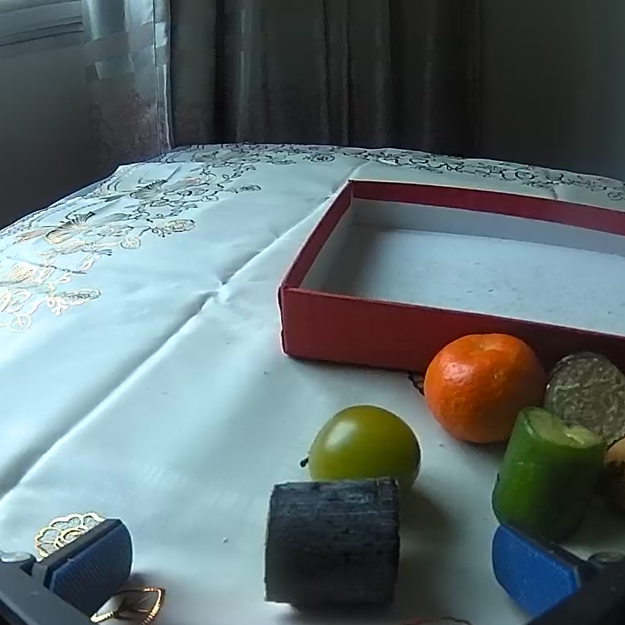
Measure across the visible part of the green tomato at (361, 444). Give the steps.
True span ≈ 3.3 cm
Edges: (314, 439), (419, 451)
Span in the image = √((419 - 314)² + (451 - 439)²) = 106 px
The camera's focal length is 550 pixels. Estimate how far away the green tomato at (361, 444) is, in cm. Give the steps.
Distance = focal length · true span / span in the image = 550 · 3.3 / 106 = 17.1 cm
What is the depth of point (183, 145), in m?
0.725
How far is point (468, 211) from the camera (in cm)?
36.6
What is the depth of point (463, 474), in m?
0.189
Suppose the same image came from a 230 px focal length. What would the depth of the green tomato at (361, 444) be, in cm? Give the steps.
Distance = focal length · true span / span in the image = 230 · 3.3 / 106 = 7.2 cm
